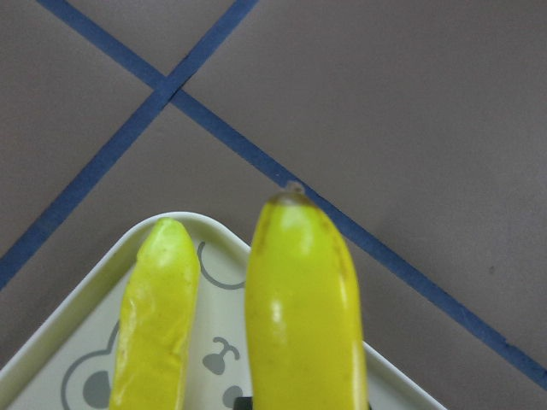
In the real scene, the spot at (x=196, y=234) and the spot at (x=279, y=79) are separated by 99 mm, point to point.
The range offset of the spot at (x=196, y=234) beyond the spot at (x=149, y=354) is 41 mm.
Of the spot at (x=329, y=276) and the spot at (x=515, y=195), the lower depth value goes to the spot at (x=329, y=276).
